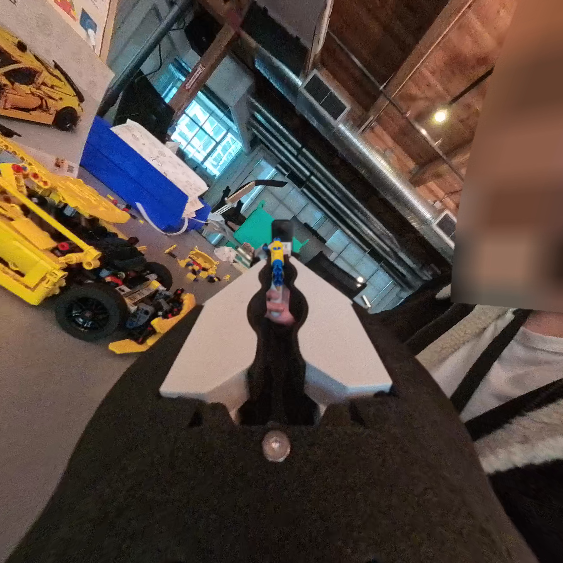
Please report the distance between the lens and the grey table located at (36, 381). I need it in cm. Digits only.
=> 13.7
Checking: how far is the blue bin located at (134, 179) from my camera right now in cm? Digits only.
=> 51.2
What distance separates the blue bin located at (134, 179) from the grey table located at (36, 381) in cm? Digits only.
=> 49.9
